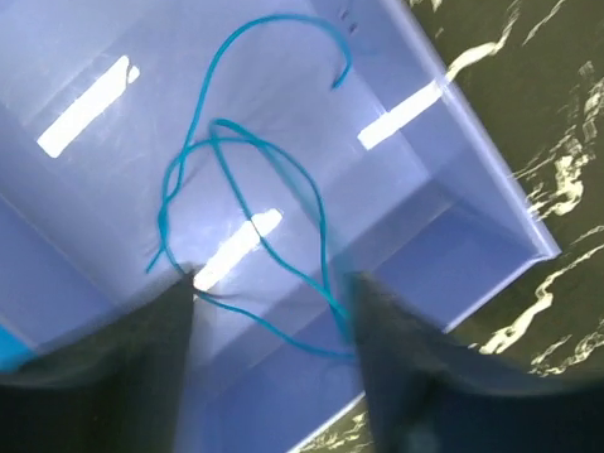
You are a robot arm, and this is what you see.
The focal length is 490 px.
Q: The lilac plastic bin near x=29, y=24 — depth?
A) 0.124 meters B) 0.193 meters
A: B
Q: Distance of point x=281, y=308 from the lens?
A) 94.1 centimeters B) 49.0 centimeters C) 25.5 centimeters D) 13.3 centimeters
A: C
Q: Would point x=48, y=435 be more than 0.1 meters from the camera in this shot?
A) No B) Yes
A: A
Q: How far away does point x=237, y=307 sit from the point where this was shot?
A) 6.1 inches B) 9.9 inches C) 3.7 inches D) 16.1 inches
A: B
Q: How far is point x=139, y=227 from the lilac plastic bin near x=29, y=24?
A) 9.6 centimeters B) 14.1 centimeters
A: A
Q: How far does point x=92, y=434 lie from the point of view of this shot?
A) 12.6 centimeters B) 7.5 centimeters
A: B
